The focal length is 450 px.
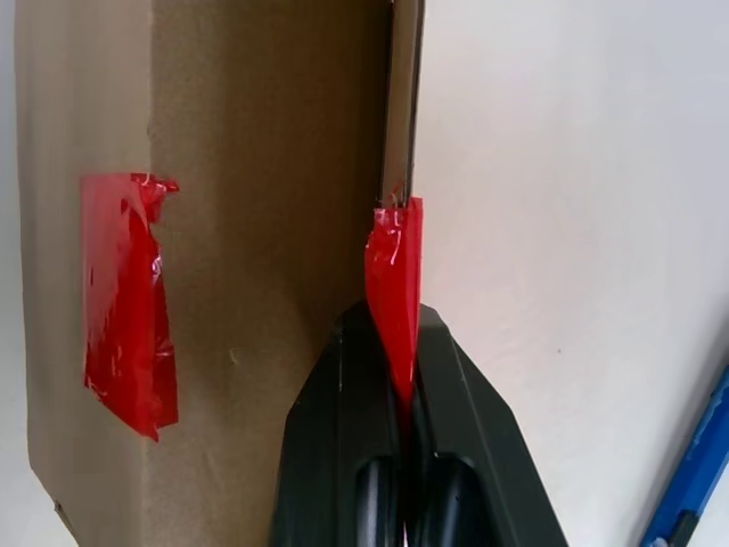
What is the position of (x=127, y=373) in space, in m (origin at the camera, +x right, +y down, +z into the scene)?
(-0.041, 0.018, 0.079)

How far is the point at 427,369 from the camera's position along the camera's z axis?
0.07 m

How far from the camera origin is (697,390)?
194mm

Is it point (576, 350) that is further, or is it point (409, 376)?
point (576, 350)

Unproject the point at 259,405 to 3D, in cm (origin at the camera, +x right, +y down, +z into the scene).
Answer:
(-2.1, 2.9, 9.8)

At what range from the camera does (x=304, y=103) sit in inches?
3.80

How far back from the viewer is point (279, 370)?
0.325ft

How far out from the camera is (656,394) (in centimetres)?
19.4

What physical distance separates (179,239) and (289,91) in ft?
0.13

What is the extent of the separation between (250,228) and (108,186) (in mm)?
27

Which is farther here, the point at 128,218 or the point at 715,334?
the point at 715,334

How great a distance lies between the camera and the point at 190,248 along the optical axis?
3.33 inches

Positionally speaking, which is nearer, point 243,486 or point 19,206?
point 243,486

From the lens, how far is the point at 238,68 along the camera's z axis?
0.286ft

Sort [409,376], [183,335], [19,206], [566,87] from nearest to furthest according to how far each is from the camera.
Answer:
[409,376] < [183,335] < [19,206] < [566,87]

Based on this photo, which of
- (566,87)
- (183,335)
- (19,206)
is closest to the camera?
(183,335)

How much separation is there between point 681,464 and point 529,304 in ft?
0.34

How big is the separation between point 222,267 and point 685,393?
20.7cm

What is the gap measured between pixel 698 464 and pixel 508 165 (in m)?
0.16

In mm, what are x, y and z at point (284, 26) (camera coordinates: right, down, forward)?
(-15, -50, 91)

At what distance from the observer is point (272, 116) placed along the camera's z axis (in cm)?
9.3

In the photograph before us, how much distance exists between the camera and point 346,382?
0.207 feet

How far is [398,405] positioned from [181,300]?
4.6 centimetres
